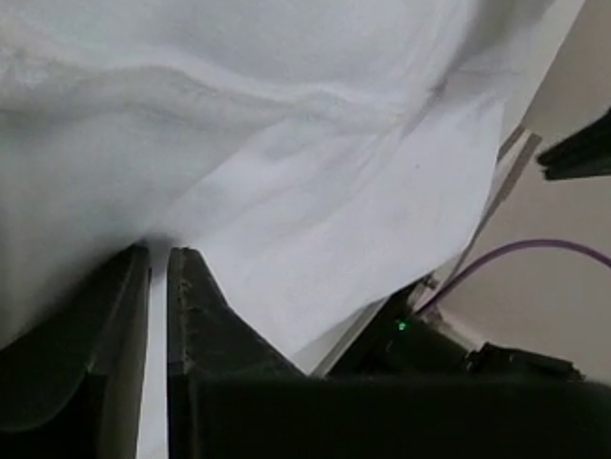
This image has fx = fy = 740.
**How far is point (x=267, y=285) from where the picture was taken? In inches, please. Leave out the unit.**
9.1

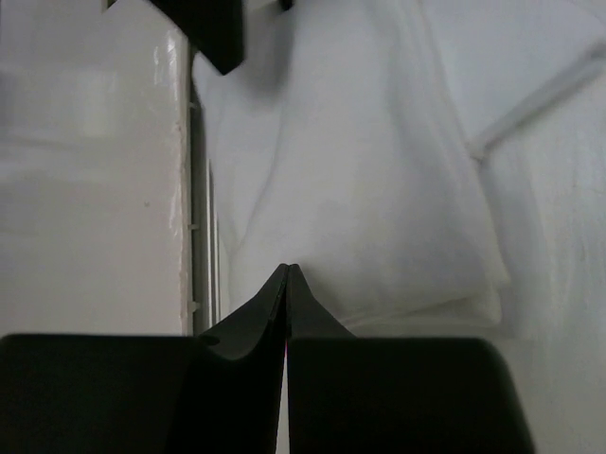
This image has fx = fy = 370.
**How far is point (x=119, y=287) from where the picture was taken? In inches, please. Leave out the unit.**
12.7

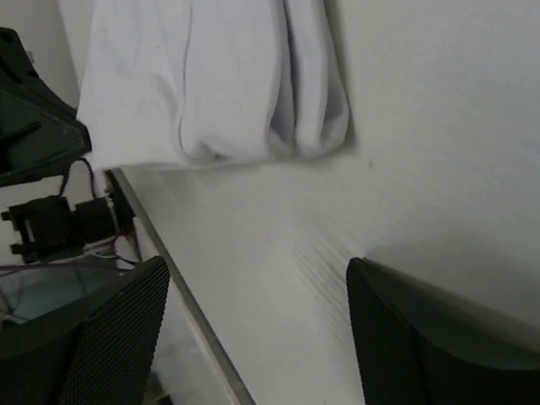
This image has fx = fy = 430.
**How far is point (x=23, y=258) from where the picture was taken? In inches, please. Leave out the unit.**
22.0

